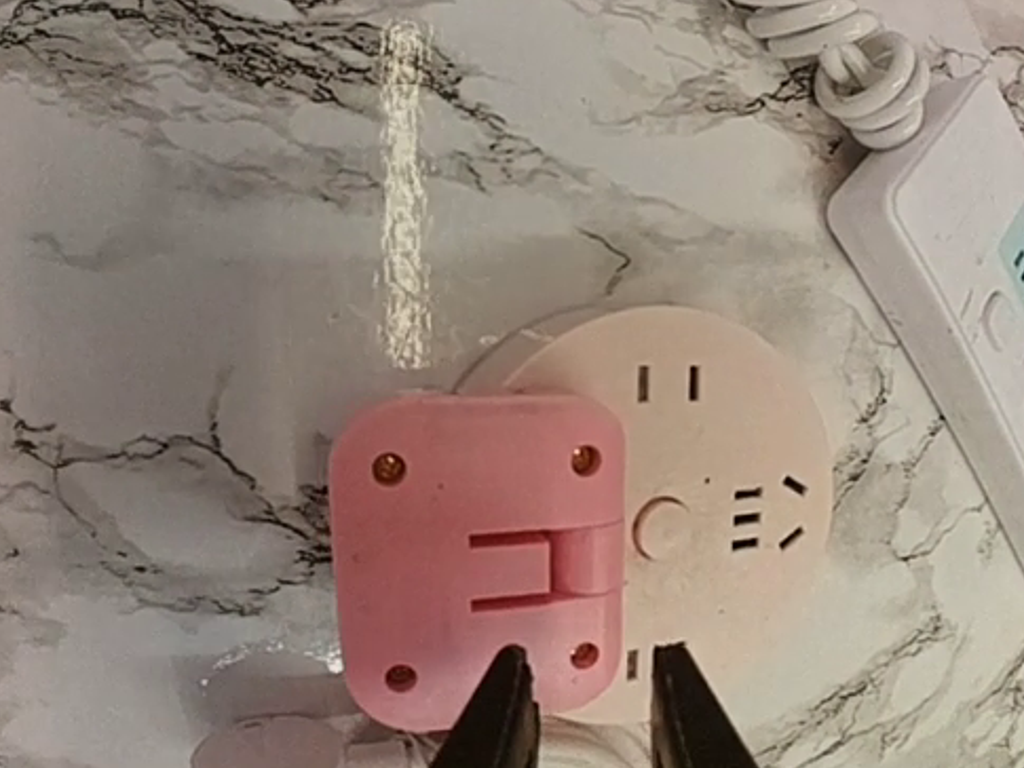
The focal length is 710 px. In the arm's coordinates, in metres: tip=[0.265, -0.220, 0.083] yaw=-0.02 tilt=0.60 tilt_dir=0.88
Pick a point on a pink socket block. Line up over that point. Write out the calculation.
Pink socket block: at (478, 507)
Spot straight below the gripper: (524, 599)
Offset right in the picture: about -0.007 m
Offset up in the picture: about 0.019 m
Picture right, in the arm's axes = (cos(yaw), sin(yaw)) = (cos(-0.02), sin(-0.02)) = (1.000, -0.020)
Picture up, in the arm's axes = (-sin(yaw), cos(yaw)) = (0.020, 1.000)
Move = offset right * picture right + offset up * picture up = -0.007 * (1.000, -0.020) + 0.019 * (0.020, 1.000) = (-0.007, 0.019) m
New position = tip + move = (0.265, -0.220) + (-0.007, 0.019) = (0.258, -0.201) m
Length of the move = sqrt((-0.007)^2 + 0.019^2) = 0.02025 m
Lined up already (within 0.02 m)? 0.02025 >= 0.02, so no
